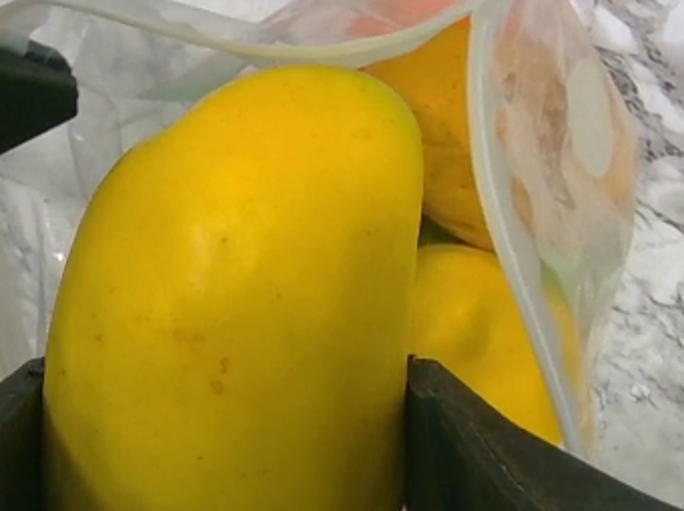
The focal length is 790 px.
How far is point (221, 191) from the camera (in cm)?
10.7
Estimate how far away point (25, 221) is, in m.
0.378
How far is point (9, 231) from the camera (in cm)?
37.8
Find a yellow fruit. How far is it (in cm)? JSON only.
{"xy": [231, 327], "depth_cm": 10.4}
